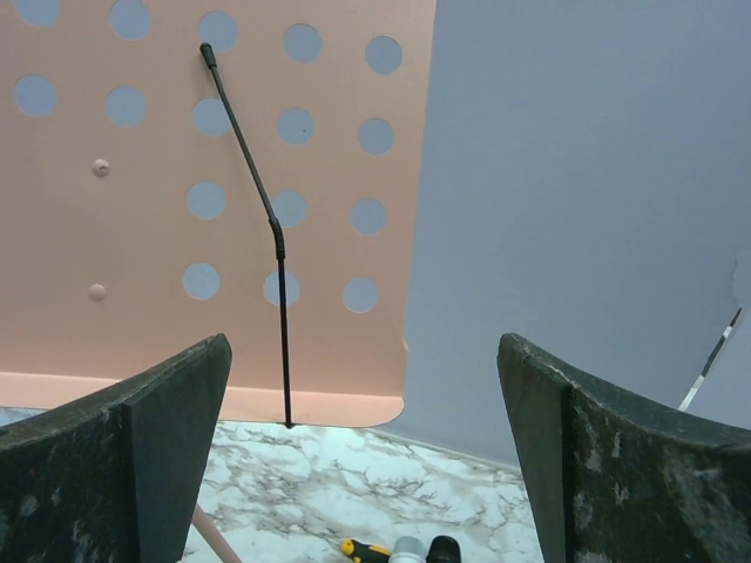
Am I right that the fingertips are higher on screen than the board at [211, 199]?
no
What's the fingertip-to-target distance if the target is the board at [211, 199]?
13.7 cm
